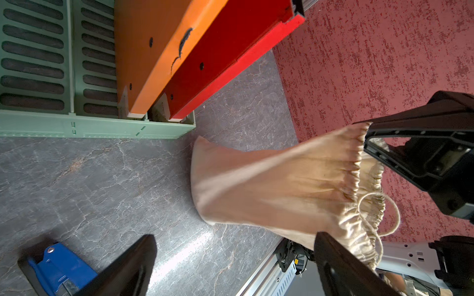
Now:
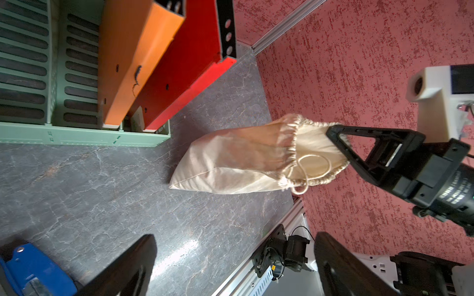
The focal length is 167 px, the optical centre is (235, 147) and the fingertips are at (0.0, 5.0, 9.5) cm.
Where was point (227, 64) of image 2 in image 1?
[292, 26]
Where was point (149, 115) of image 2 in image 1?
[177, 103]
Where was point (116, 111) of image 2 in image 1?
[145, 96]
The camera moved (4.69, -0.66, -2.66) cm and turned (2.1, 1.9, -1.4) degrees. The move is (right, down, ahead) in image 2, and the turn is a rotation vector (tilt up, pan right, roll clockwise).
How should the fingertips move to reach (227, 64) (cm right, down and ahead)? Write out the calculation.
Same point in image 1: (292, 26)
Lens distortion: small
With the camera's turn undone = (292, 26) rotated by (-2.1, -1.9, 1.4) degrees = (287, 38)
Disparity in x = 287 - 227 = 60 px
Pixels from centre = 287 - 235 = 52 px
Depth = (focal length * move right - pixels from centre * move ahead) / disparity = (167 * 4.69 - 52 * (-2.66)) / 60 = (783.23 - (-138.32)) / 60 = 921.55 / 60 = 15.4 cm
Right of the camera: about -0.7 cm
Down from the camera: about -7.1 cm
Offset = (right, down, depth) - fingertips = (-0.7, -7.1, 15.4) - (0.0, 5.0, 9.5) = (-0.7, -12.1, 5.9) cm
Between the fingers? no
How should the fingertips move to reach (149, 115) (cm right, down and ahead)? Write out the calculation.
Same point in image 1: (177, 103)
Lens distortion: small
With the camera's turn undone = (177, 103) rotated by (-2.1, -1.9, 1.4) degrees = (172, 108)
Disparity in x = 172 - 149 = 23 px
Pixels from centre = 172 - 235 = -63 px
Depth = (focal length * move right - pixels from centre * move ahead) / disparity = (167 * 4.69 - (-63) * (-2.66)) / 23 = (783.23 - 167.58) / 23 = 615.65 / 23 = 26.8 cm
Right of the camera: about -13.8 cm
Down from the camera: about -4.7 cm
Offset = (right, down, depth) - fingertips = (-13.8, -4.7, 26.8) - (0.0, 5.0, 9.5) = (-13.8, -9.7, 17.3) cm
Between the fingers? no
